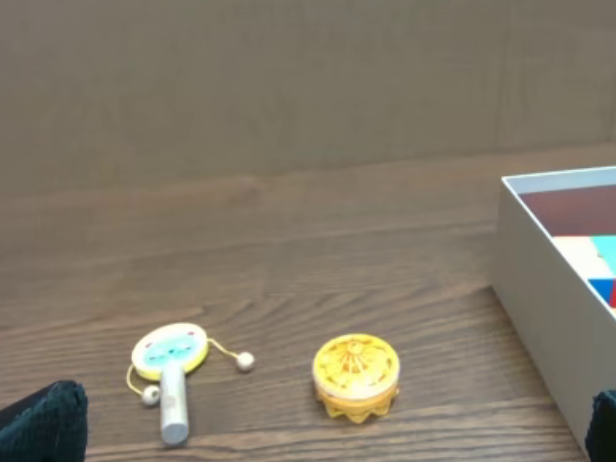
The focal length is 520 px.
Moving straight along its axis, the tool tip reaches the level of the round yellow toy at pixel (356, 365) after 17 cm.
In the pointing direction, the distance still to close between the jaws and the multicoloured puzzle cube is 22 cm.
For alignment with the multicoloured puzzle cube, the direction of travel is right.
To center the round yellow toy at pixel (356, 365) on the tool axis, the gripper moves 1 cm right and 14 cm down.
